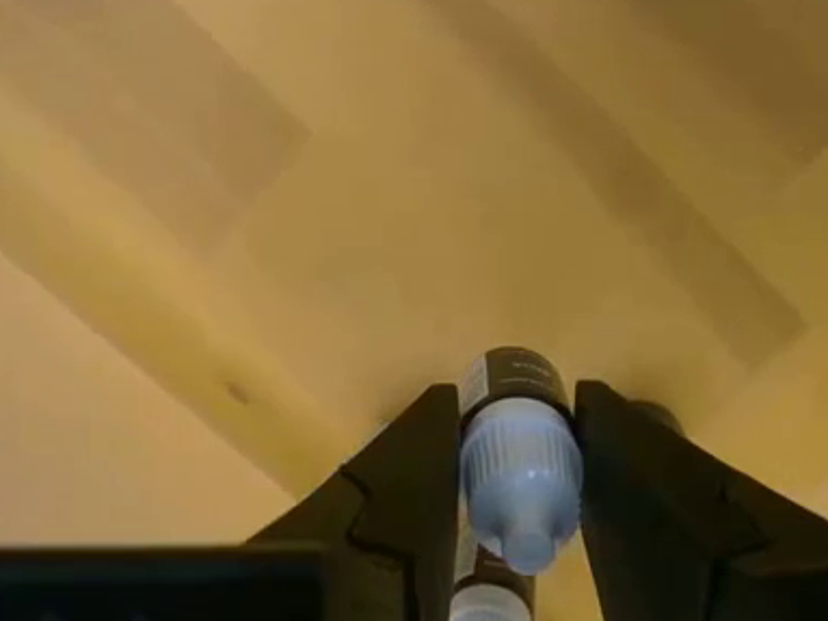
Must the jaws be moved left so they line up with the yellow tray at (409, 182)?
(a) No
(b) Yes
b
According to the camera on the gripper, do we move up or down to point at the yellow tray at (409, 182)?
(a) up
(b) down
a
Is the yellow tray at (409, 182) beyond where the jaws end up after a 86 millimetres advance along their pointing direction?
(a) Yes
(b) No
b
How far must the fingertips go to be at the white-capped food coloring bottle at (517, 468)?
21 millimetres
